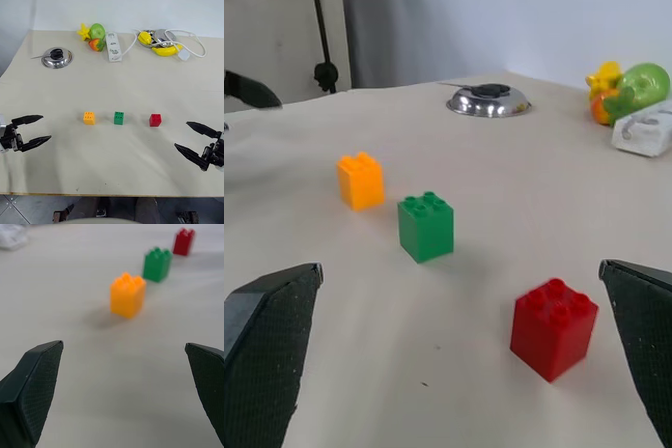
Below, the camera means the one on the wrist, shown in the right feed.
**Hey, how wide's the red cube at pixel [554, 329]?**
The red cube at pixel [554, 329]: about 2.0 in.

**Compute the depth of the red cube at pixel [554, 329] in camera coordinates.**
Estimated at 8.1 in.

